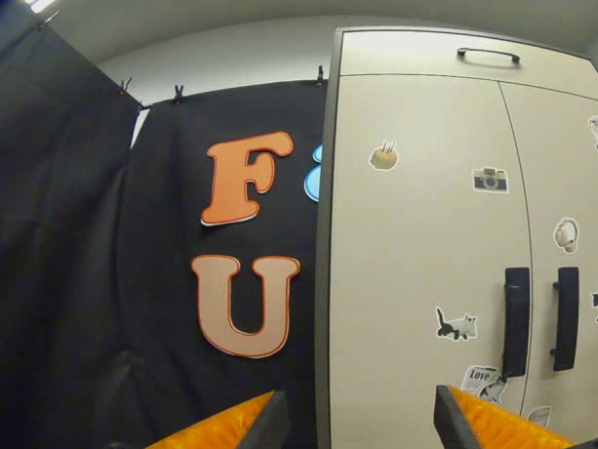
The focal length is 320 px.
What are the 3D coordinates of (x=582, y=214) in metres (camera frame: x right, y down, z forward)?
(0.380, -0.028, 0.294)

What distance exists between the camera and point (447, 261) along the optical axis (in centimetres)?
33.6

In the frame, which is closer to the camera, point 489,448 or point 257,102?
point 489,448

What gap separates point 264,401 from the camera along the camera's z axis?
126mm

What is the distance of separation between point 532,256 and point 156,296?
0.946 metres

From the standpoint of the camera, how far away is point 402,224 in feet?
1.194

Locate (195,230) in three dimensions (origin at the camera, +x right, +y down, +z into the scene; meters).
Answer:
(-0.315, 0.016, 0.913)

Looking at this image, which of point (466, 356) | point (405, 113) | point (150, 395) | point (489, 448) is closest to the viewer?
point (489, 448)

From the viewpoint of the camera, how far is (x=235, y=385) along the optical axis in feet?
2.636

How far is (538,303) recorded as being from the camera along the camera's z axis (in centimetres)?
28.6

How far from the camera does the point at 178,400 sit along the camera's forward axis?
2.621ft

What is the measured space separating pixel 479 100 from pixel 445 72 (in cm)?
8.3

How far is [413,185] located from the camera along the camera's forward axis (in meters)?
0.374

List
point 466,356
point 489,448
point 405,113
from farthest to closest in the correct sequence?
point 405,113 > point 466,356 > point 489,448

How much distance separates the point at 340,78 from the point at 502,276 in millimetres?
419

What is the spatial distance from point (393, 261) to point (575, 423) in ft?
1.266

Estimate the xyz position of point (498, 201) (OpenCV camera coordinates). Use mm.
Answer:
(249, -39, 337)

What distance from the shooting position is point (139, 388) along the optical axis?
787mm

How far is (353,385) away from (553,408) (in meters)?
0.285

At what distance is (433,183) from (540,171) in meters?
0.163

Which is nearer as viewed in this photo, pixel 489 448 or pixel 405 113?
pixel 489 448

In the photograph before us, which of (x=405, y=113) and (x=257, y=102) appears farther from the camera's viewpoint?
(x=257, y=102)

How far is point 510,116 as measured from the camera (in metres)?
0.364
